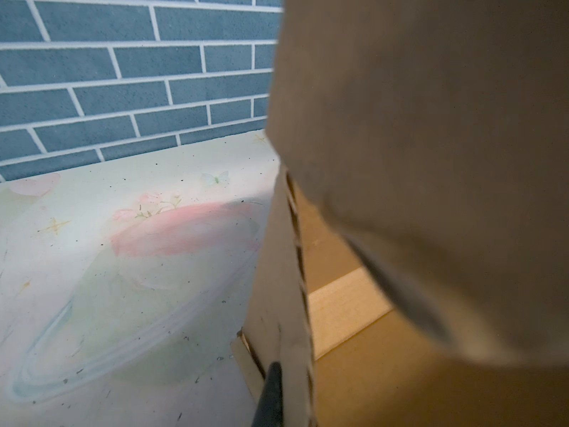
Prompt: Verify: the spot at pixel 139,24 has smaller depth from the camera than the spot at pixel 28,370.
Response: no

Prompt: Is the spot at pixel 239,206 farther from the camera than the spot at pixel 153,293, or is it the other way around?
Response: The spot at pixel 239,206 is deeper.

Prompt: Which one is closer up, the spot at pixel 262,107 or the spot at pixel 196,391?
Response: The spot at pixel 196,391 is closer.

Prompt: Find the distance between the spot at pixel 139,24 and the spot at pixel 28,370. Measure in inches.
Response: About 15.4 inches apart.

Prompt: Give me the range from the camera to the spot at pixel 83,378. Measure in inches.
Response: It's roughly 6.8 inches from the lens.

